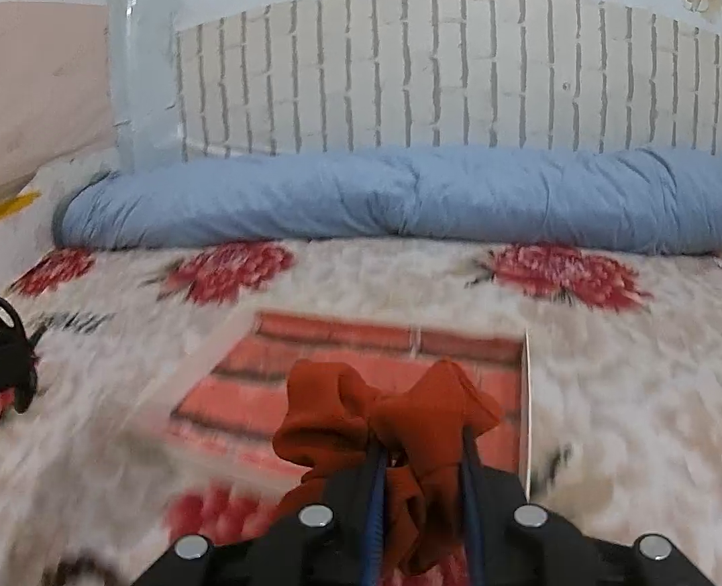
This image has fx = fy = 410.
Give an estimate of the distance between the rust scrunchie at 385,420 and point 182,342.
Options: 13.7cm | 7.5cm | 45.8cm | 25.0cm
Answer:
45.8cm
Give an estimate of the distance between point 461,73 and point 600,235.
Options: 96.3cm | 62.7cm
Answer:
62.7cm
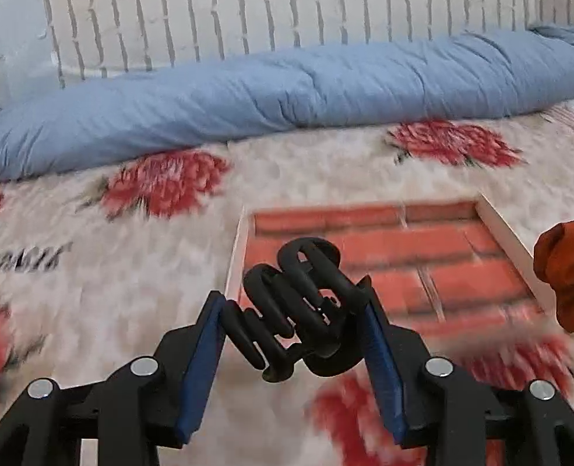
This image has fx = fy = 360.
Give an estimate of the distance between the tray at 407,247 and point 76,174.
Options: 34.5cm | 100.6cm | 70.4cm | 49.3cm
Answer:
70.4cm
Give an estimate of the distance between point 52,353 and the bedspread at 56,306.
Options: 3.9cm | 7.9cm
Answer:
7.9cm
